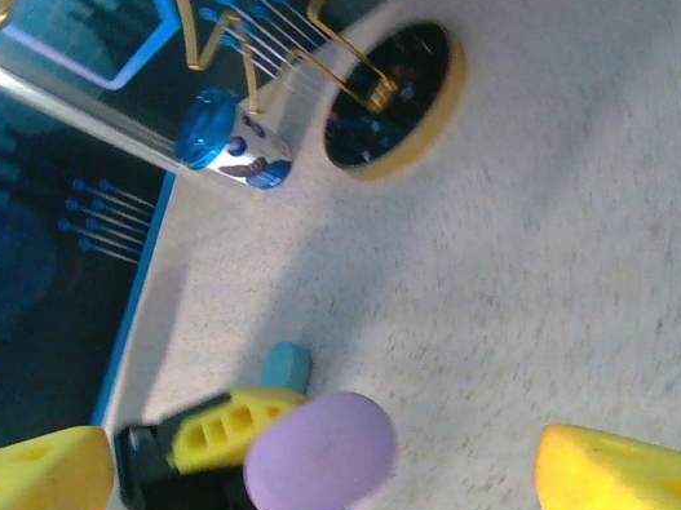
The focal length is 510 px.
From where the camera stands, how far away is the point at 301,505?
179mm

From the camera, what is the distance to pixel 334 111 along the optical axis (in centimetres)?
52.3

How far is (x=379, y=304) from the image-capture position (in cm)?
40.7

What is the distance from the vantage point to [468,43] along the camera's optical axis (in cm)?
44.3

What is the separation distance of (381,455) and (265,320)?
1.132ft

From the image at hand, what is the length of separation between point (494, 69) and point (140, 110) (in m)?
0.64

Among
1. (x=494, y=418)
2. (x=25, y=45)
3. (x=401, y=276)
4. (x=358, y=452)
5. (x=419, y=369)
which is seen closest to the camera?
(x=358, y=452)

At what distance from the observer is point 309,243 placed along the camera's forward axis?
0.51m

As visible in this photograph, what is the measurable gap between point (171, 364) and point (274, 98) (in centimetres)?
37.8

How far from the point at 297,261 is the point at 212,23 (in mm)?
348

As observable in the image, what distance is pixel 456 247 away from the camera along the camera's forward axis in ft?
1.22

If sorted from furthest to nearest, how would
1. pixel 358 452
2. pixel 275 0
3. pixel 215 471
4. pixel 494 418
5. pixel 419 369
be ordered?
pixel 275 0 → pixel 419 369 → pixel 494 418 → pixel 215 471 → pixel 358 452

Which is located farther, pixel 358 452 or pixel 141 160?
pixel 141 160

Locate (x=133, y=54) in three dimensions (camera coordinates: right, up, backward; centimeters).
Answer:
(-29.7, 28.8, -71.3)

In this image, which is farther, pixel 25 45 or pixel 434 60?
pixel 25 45

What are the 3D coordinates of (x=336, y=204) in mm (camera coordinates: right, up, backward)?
(-4, 49, -498)

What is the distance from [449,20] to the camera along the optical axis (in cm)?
47.4

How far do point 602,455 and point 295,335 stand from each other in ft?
1.33

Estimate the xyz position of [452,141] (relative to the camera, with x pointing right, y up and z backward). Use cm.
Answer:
(9.0, 9.2, -41.4)

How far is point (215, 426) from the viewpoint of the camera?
0.700 ft

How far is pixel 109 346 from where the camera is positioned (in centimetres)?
81.5

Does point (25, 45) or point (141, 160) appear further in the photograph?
point (141, 160)

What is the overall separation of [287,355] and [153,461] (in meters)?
0.21
